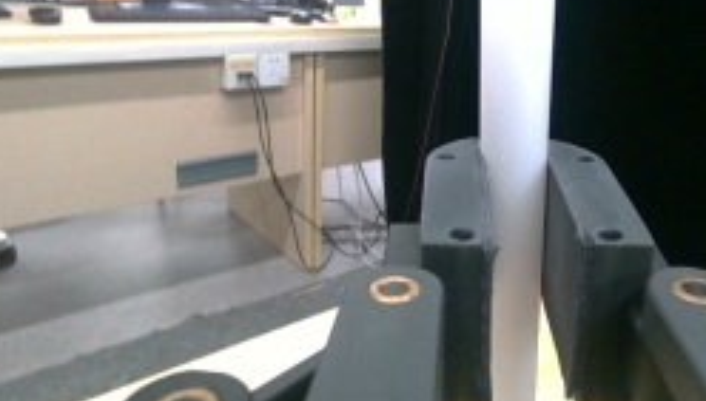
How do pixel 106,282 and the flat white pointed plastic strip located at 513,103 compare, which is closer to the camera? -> the flat white pointed plastic strip located at 513,103
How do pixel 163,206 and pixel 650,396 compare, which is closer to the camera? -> pixel 650,396
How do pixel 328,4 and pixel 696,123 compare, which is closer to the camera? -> pixel 696,123
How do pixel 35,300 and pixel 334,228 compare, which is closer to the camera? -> pixel 35,300
